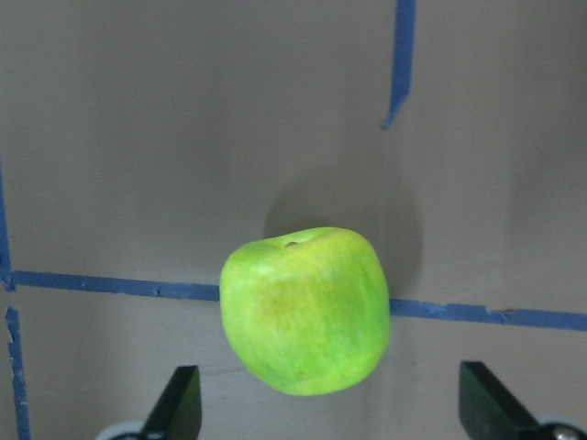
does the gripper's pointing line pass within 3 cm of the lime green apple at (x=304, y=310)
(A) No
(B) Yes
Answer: B
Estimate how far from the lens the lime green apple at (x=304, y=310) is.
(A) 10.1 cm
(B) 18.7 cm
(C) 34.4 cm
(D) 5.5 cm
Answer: B
